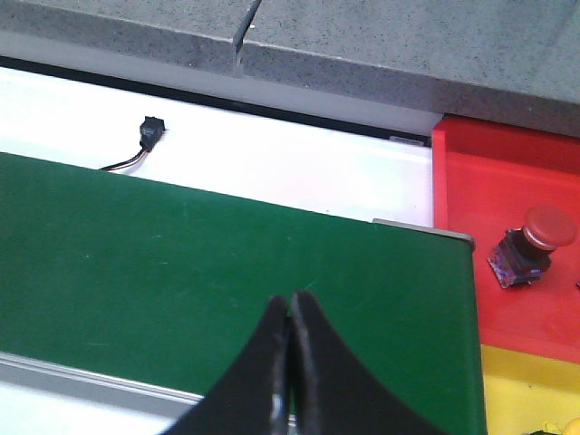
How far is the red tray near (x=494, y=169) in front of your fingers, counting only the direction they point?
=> 14.3 inches
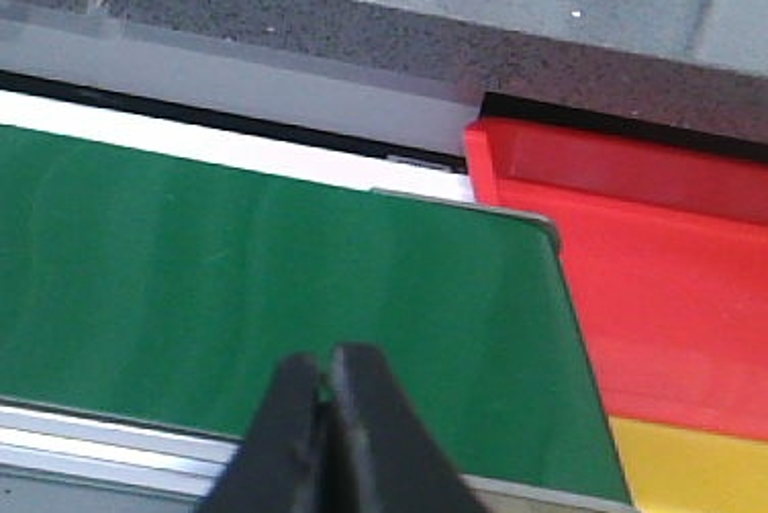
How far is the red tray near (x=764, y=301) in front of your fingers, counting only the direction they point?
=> 13.2 inches
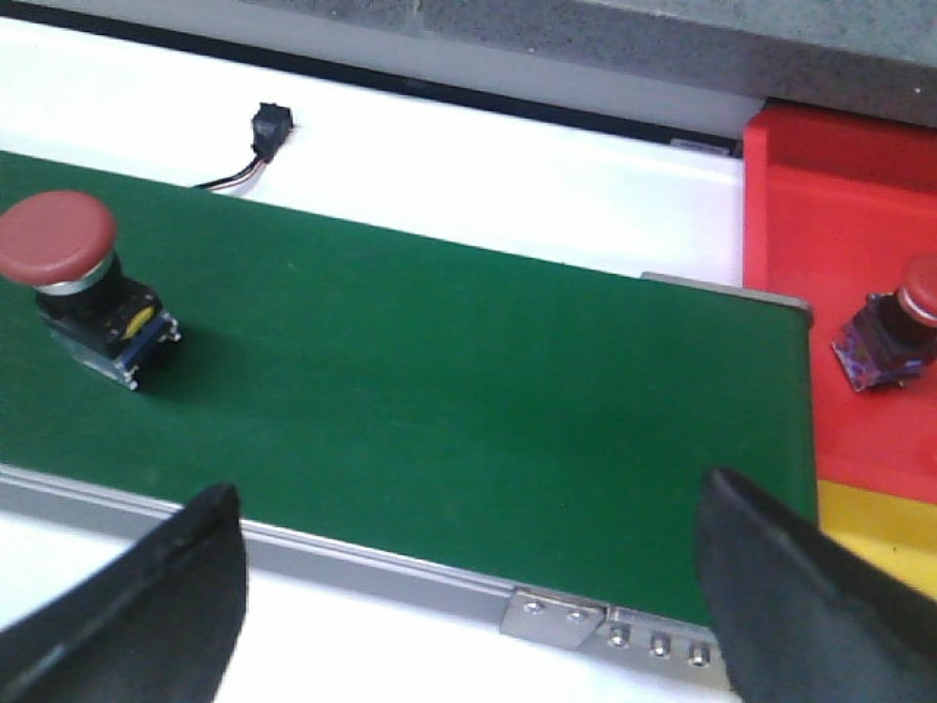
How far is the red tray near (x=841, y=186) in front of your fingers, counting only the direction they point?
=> 14.3 inches
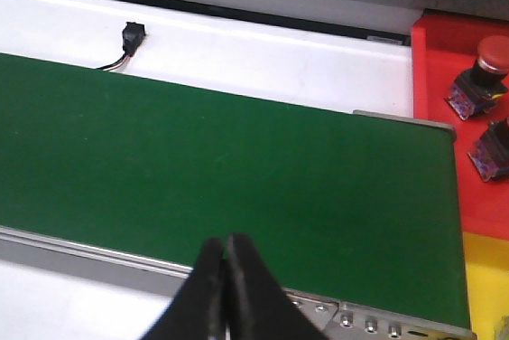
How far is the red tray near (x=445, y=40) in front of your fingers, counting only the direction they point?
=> 15.0 inches
